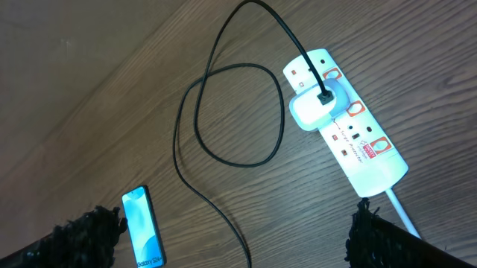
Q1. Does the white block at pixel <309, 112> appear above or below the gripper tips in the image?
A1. above

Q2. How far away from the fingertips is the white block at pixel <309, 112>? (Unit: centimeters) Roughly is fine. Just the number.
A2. 23

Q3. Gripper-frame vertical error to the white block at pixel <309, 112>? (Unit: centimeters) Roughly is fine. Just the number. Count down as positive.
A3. 3

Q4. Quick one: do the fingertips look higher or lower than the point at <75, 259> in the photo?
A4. higher

